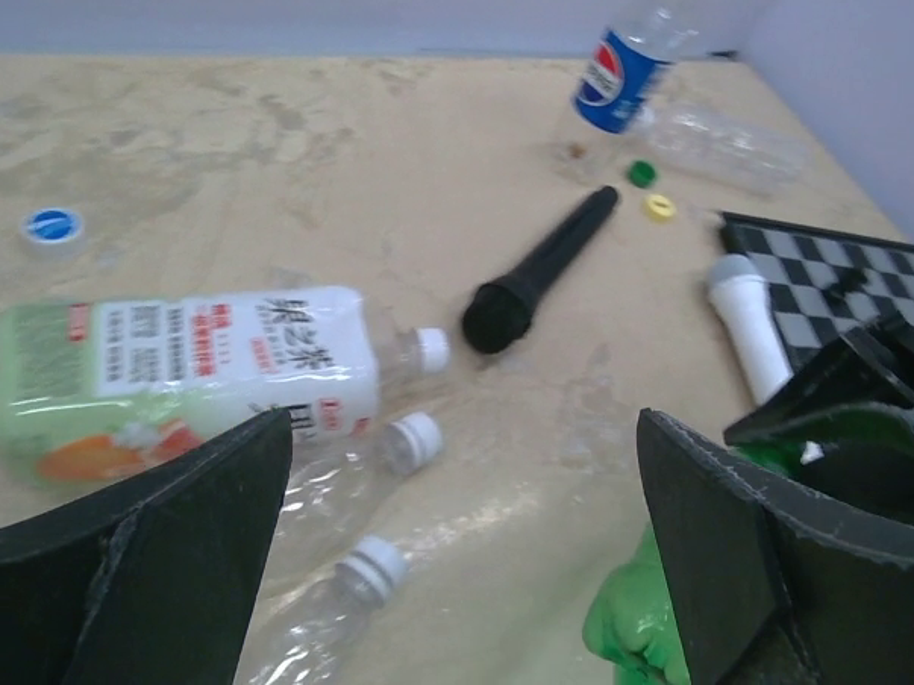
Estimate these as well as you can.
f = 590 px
end effector lateral offset to the ribbed white cap at (x=435, y=350) - 27 mm to the left.
fingertip plane to the ribbed white cap at (x=435, y=350) - 151 mm.
end effector approach offset of the bottle at (x=644, y=40) - 398 mm.
